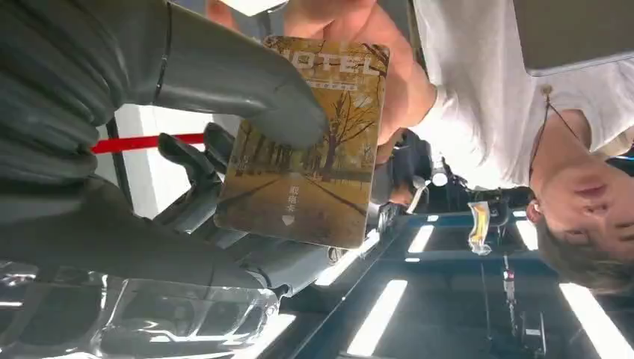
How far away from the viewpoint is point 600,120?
0.63 metres

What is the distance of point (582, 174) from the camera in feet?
1.73

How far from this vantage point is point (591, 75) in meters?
0.62

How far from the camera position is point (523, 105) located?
636 millimetres

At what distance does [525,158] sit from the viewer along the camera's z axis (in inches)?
25.72

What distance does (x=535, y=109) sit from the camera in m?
0.65

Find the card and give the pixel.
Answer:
[309, 184]

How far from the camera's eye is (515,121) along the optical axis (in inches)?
25.28
